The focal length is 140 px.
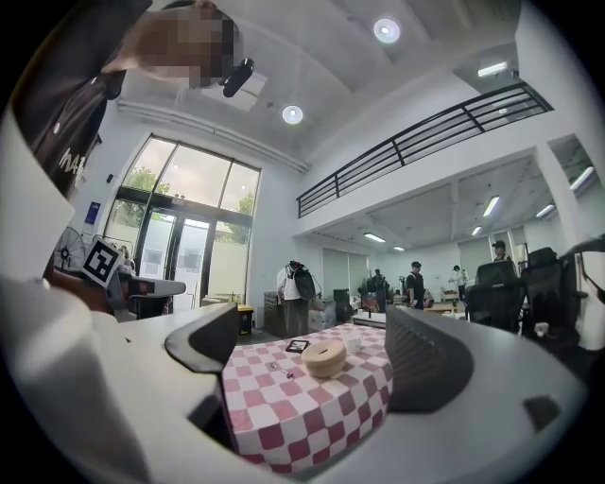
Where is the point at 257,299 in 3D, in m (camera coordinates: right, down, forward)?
(-1.184, 1.447, 3.140)

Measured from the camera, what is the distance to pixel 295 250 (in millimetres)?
4098

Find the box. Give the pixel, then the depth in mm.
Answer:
(326,358), 458 mm

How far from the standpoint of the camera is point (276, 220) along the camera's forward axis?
3922 mm

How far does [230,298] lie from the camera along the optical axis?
2.956 metres

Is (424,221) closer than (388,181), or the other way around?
(388,181)

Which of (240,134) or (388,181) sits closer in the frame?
(388,181)

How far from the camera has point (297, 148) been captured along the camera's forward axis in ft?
15.217

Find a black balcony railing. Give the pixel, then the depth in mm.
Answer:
(416, 132), 1846 mm

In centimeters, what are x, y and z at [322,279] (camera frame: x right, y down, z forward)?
(50.4, 133.6, 453.4)

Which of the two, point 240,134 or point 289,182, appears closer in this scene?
point 240,134

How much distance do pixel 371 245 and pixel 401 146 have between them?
447.6 centimetres

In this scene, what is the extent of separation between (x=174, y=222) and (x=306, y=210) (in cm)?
341.8

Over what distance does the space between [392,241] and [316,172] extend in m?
3.796

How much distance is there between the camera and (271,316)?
2572mm

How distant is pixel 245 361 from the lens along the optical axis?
522 millimetres

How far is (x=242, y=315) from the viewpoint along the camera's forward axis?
2395 millimetres

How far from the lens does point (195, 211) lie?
282.6cm

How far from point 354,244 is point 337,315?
3.113m
